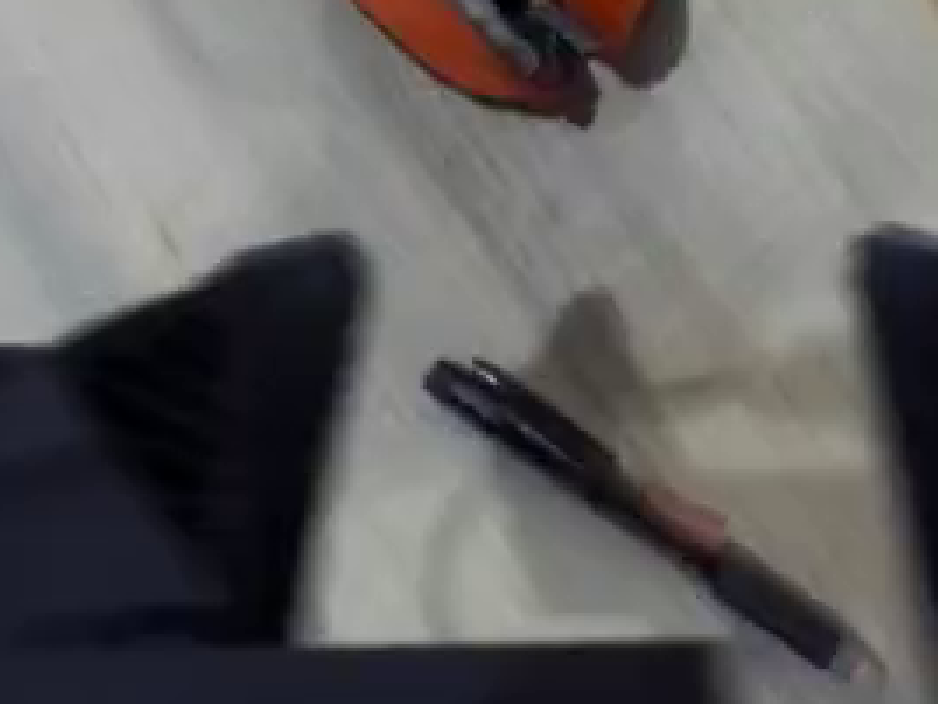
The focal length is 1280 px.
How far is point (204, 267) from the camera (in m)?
0.36
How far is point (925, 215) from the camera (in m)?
0.33
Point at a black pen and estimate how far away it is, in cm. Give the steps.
Pixel: (470, 387)
Opposite edges: (440, 362), (878, 671)
Span in pixels = √((878 - 440)² + (671 - 362)²) = 536 px
True span ≈ 13.8 cm
Distance = focal length · true span / span in pixels = 1280 · 13.8 / 536 = 33.0 cm
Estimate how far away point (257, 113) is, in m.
0.37
